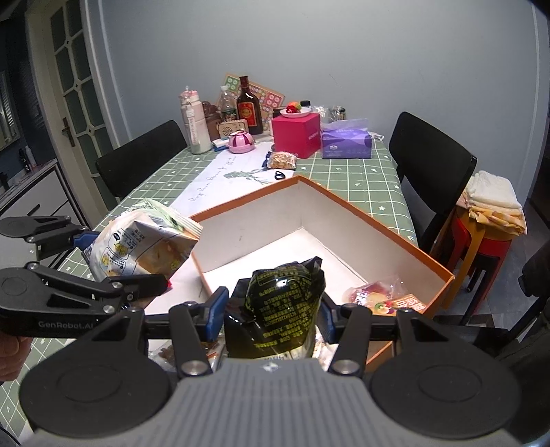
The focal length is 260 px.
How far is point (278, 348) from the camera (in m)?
0.112
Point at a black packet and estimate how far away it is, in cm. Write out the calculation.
Location: (272, 308)
Edges: (226, 307), (318, 307)
Span in the image = 318 - 226 = 92 px
True span ≈ 4.4 cm
Depth = focal length × true span / span in the image = 260 × 4.4 / 92 = 12.4 cm
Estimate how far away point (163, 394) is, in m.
0.044
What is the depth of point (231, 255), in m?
0.440
